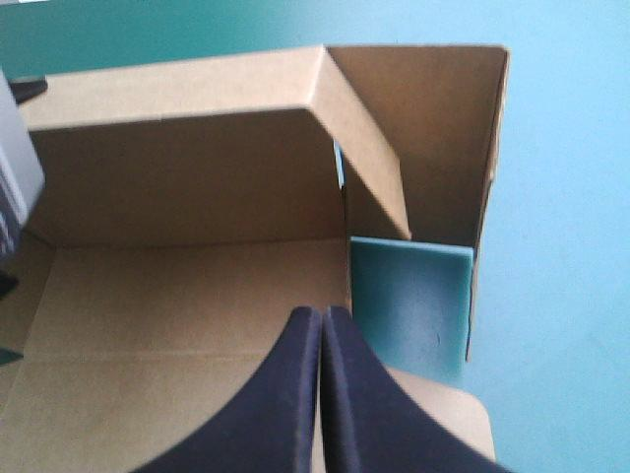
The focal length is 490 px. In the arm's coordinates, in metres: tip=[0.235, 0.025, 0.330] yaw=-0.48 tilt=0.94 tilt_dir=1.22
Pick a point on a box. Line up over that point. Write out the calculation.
Box: at (198, 268)
Going straight down, the gripper lands at: (375, 458)
Gap right in the image ≈ -0.141 m
Gap up in the image ≈ 0.141 m
Image right, in the arm's axes = (cos(yaw), sin(yaw)) = (cos(-0.48), sin(-0.48)) = (0.887, -0.462)
Image up, in the arm's axes = (-sin(yaw), cos(yaw)) = (0.462, 0.887)
Move = gap right × image right + gap up × image up = -0.141 × (0.887, -0.462) + 0.141 × (0.462, 0.887) = (-0.060, 0.190) m
Target = tip + move = (0.235, 0.025) + (-0.060, 0.190) = (0.175, 0.215) m
Length of the move = √((-0.060)² + 0.190²) = 0.199 m
Lined up before moving (within 0.02 m)? 0.199 ≥ 0.02, so no
